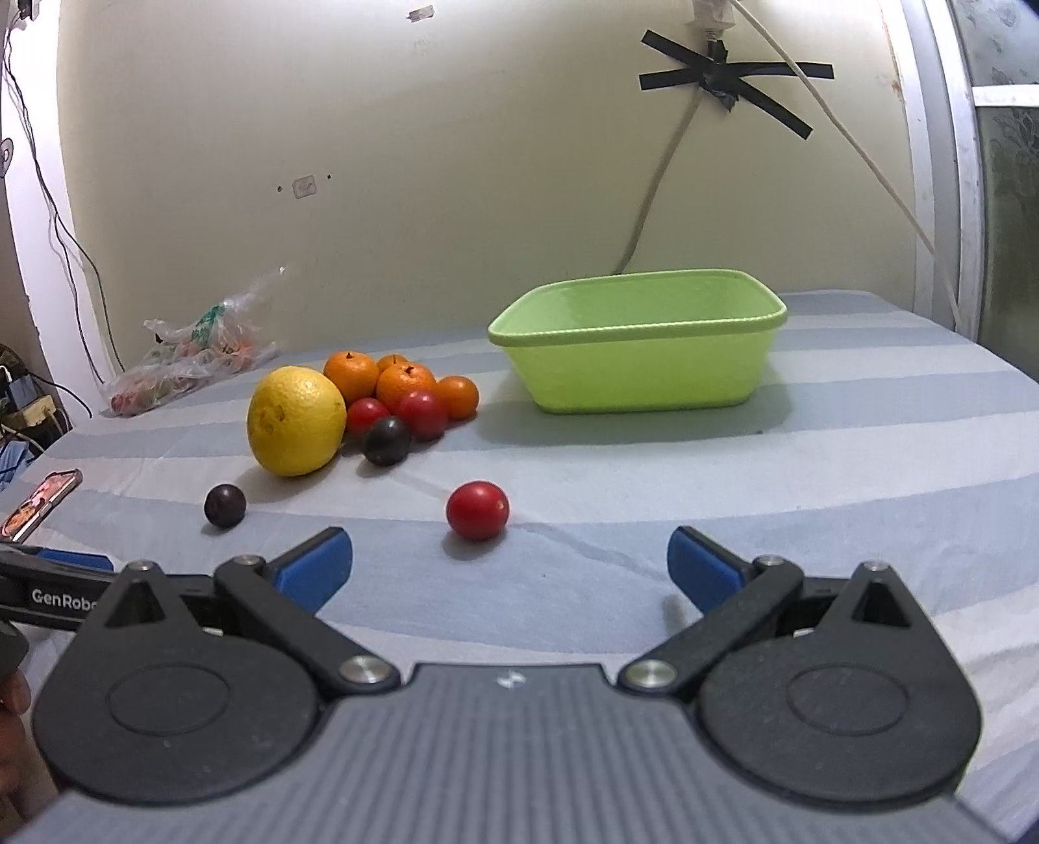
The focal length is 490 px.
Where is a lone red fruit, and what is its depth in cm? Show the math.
Pixel: (476, 509)
Opposite edges: (445, 511), (510, 511)
Size in pixels = 510 - 445 = 65 px
Actual size: about 2.6 cm
Distance = focal length * actual size / size in pixels = 490 * 2.6 / 65 = 19.6 cm
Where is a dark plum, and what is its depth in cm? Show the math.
Pixel: (387, 440)
Opposite edges: (375, 422), (396, 463)
Size in pixels = sqrt((396 - 375)^2 + (463 - 422)^2) = 46 px
Actual size: about 2.5 cm
Distance = focal length * actual size / size in pixels = 490 * 2.5 / 46 = 26.6 cm
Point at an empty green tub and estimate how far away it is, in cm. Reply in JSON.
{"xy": [639, 341], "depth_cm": 23.6}
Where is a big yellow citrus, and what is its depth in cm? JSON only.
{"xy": [296, 421], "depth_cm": 24.6}
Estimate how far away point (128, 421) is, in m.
0.482
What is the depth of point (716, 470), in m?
0.204
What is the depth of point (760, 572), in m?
0.085
